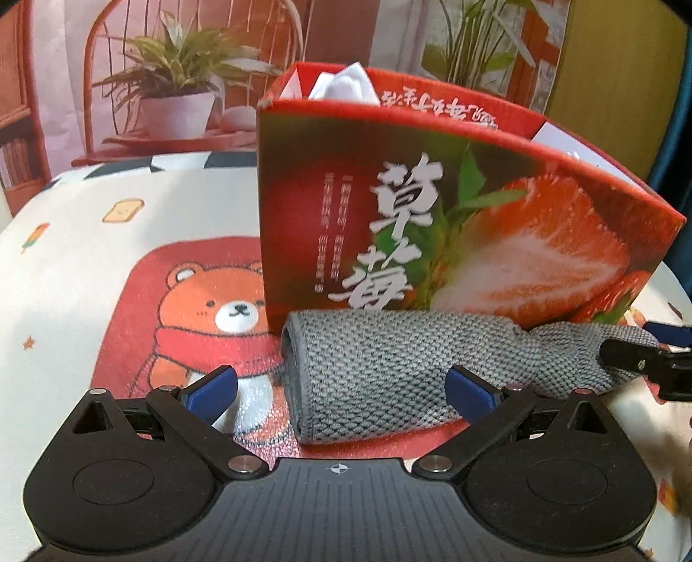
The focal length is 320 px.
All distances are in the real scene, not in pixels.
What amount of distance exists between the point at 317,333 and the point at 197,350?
7.2cm

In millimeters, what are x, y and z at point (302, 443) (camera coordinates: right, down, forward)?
(-18, 71, 136)

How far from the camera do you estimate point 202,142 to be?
486mm

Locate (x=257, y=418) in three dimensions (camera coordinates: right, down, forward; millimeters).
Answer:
(-41, 62, 142)

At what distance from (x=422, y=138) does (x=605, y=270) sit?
161 mm

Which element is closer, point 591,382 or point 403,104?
point 591,382

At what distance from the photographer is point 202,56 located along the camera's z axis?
378mm

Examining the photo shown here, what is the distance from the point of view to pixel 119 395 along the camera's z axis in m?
0.14

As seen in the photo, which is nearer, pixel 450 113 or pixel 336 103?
pixel 336 103

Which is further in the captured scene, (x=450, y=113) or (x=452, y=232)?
(x=450, y=113)

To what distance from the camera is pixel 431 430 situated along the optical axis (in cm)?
14.6

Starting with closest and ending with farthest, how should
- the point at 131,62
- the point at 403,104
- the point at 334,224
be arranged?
the point at 334,224, the point at 403,104, the point at 131,62

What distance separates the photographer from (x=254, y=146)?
51.6 centimetres

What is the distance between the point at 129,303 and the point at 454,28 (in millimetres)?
599

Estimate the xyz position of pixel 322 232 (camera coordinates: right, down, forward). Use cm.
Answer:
(-0.8, -2.4, 13.3)

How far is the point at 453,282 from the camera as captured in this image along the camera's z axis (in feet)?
0.52

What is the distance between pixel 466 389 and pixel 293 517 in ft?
0.28

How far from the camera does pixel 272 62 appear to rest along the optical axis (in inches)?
16.26

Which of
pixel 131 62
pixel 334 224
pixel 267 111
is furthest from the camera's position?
pixel 131 62

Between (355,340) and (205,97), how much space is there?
0.50 m

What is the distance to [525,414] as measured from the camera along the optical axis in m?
0.07

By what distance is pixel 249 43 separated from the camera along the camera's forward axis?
381 millimetres

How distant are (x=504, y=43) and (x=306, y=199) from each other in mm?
583
